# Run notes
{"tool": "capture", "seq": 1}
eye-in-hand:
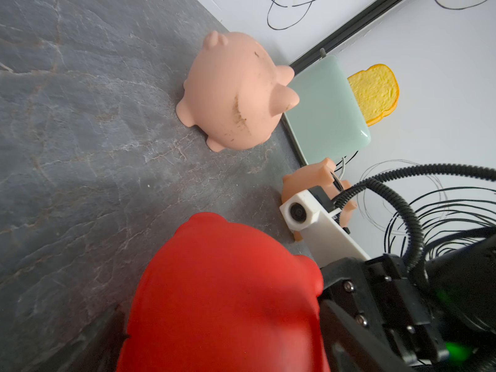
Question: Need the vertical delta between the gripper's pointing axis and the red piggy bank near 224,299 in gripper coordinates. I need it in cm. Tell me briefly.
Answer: 1.3 cm up.

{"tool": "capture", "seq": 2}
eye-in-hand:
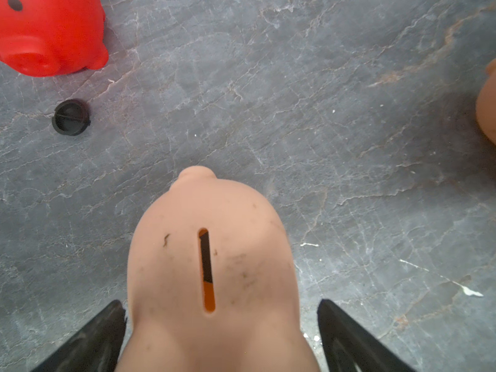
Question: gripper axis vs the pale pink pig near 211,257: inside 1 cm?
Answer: no

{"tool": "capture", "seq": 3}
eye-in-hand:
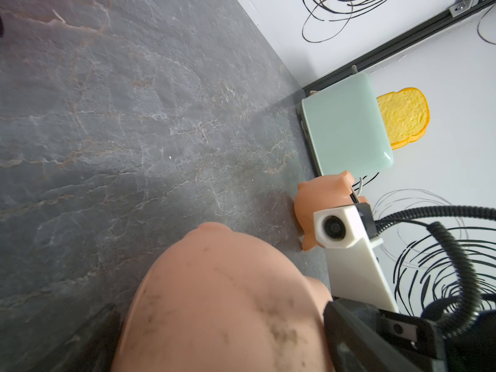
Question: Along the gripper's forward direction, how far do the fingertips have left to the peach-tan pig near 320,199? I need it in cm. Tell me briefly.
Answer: Estimated 21.9 cm.

